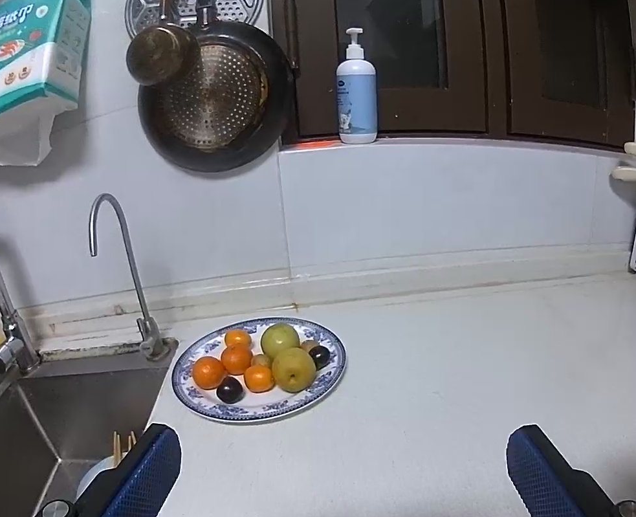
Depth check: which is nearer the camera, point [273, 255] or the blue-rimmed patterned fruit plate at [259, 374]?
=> The blue-rimmed patterned fruit plate at [259, 374].
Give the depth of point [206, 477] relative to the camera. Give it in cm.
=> 31.6 cm.
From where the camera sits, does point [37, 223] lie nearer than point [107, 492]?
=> No.
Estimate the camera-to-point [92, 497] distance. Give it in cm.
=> 6.7 cm.
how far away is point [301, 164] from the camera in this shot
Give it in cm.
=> 58.3 cm.
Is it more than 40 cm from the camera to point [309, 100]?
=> Yes.
